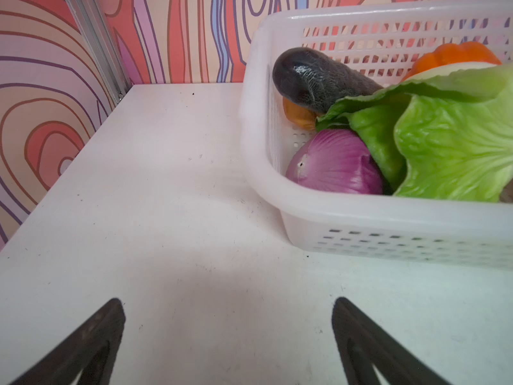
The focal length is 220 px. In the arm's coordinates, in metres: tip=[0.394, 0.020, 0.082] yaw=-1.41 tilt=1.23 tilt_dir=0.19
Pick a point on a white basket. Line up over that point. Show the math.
White basket: pixel (464, 233)
Where the gripper would land: (232, 347)
Offset right in the picture ≈ 0.086 m
Offset up in the picture ≈ 0.013 m
Picture right, in the arm's axes = (cos(yaw), sin(yaw)) = (cos(-1.41), sin(-1.41)) = (0.160, -0.987)
Picture up, in the arm's axes = (-sin(yaw), cos(yaw)) = (0.987, 0.160)
Move = offset right × picture right + offset up × picture up = 0.086 × (0.160, -0.987) + 0.013 × (0.987, 0.160) = (0.027, -0.083) m
Goal = tip + move = (0.394, 0.020) + (0.027, -0.083) = (0.421, -0.063) m
Length of the move = √(0.027² + (-0.083)²) = 0.087 m
Lined up already (within 0.02 m)? 0.087 ≥ 0.02, so no
